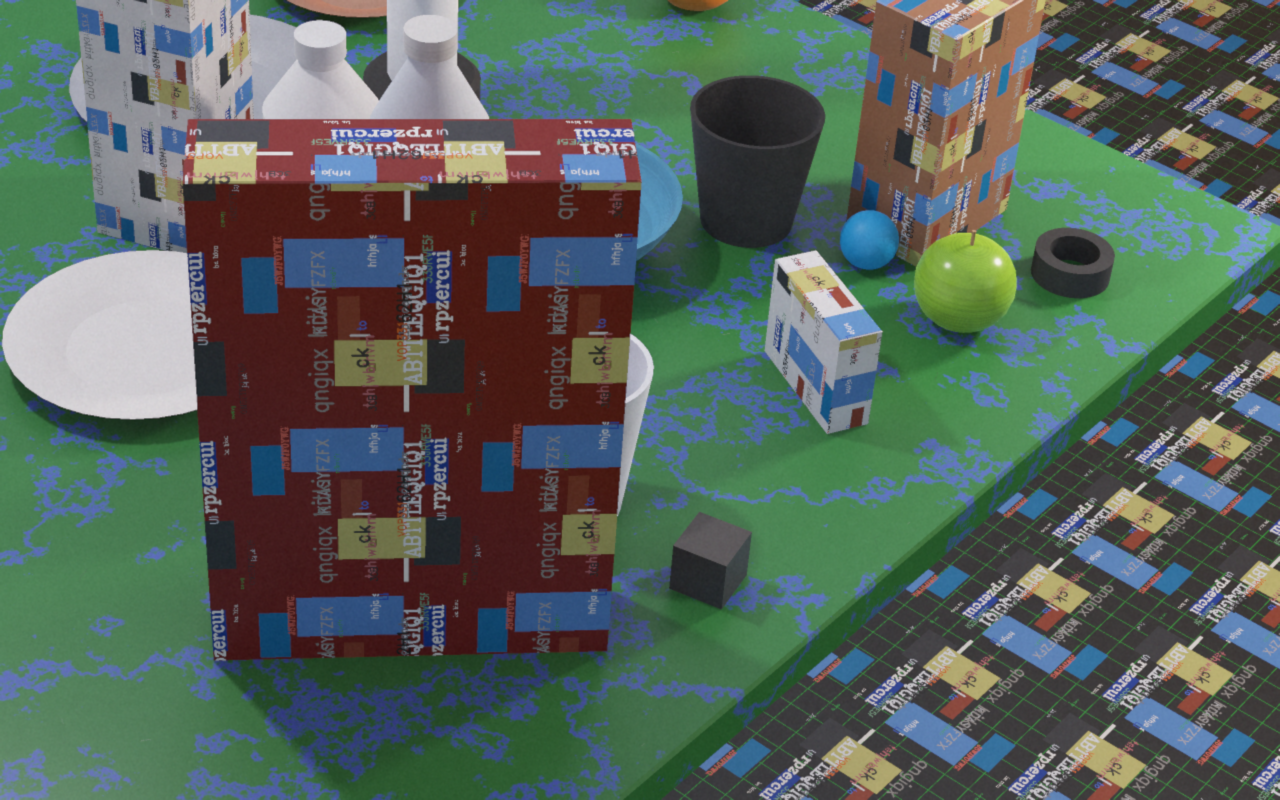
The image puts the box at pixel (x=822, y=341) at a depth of five feet.
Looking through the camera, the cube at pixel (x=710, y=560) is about four feet away.
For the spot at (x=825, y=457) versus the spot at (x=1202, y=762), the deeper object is the spot at (x=1202, y=762).
